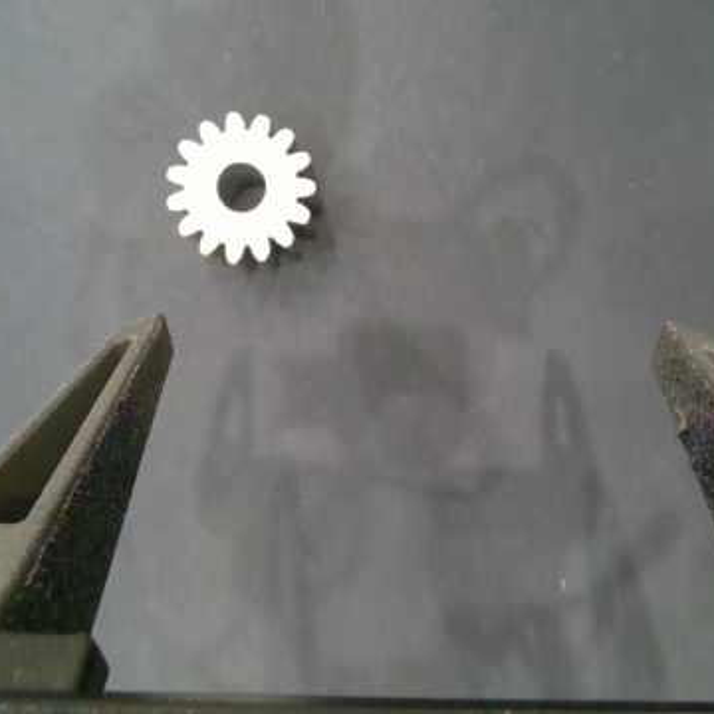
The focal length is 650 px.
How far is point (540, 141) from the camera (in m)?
0.209
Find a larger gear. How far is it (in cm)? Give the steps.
Position in the image: (246, 191)
Edges: (240, 118), (240, 258)
Apparent size = 258 - 118 = 140 px
Real size ~ 4.1 cm
Depth = focal length * real size / apparent size = 650 * 4.1 / 140 = 19.0 cm
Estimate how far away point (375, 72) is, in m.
0.209
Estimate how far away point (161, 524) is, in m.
0.214
